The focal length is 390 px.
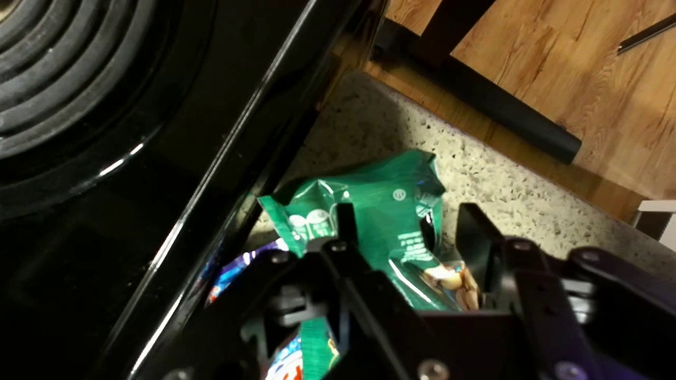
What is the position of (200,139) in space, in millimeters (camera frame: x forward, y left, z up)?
(182, 65, 24)

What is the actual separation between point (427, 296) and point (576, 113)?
1208mm

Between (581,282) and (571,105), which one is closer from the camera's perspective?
(581,282)

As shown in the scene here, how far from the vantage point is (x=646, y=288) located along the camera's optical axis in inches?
4.09

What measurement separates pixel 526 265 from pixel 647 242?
0.656 ft

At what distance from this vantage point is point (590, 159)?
3.727 ft

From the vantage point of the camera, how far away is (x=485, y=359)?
0.083 meters

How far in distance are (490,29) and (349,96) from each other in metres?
1.072

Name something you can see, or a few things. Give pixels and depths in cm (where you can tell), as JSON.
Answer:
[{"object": "crinkled green packet", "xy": [381, 184], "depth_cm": 16.8}, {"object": "stove", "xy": [211, 159], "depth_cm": 18.1}, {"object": "counter strip", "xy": [476, 174], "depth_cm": 24.7}, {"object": "purple-blue packet", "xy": [233, 270]}]

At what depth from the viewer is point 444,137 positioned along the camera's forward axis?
246 millimetres

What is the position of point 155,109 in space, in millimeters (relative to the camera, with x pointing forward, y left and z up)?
(181, 86, 38)

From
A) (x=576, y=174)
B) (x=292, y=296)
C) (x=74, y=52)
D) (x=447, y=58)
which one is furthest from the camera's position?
(x=576, y=174)

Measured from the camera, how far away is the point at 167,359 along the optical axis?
0.081 m

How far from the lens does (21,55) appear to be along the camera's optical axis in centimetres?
17.0

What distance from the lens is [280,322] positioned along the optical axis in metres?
0.116

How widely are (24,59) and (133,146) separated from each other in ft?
0.189

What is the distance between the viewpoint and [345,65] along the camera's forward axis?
25.4cm

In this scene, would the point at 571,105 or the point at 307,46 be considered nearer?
the point at 307,46
